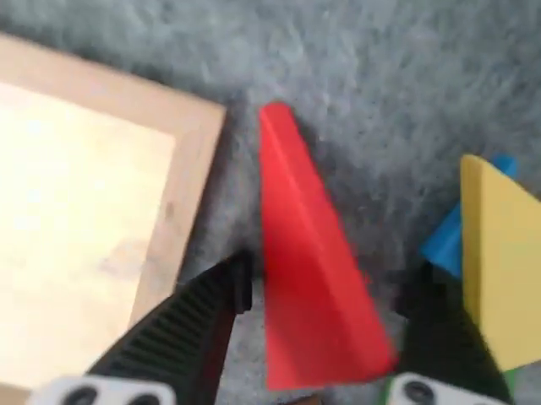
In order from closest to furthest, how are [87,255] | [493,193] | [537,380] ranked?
[493,193] < [87,255] < [537,380]

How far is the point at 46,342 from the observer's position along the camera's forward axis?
0.404 feet

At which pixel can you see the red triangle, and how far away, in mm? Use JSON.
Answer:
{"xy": [296, 212], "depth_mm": 86}

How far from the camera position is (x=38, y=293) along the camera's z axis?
0.12m

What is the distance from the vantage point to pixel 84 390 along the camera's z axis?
0.07m

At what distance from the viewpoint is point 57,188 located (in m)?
0.10

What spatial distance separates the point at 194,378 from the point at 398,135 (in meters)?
0.08

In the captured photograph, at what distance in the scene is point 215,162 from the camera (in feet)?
0.35

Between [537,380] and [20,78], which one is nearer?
[20,78]

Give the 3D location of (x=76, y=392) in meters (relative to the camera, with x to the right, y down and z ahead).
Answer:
(-0.035, 0.036, 0.070)

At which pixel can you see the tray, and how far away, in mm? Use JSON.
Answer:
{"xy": [190, 169], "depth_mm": 99}

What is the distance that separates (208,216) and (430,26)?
0.251ft

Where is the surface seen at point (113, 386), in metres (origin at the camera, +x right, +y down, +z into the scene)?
(-0.028, 0.035, 0.071)

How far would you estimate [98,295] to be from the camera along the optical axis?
117mm

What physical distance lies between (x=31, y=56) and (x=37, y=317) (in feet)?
0.26

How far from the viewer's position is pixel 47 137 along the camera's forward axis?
10.0 cm

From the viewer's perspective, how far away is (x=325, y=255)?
0.256 ft

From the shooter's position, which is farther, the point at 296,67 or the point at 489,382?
the point at 296,67

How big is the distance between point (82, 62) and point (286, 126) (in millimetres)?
50
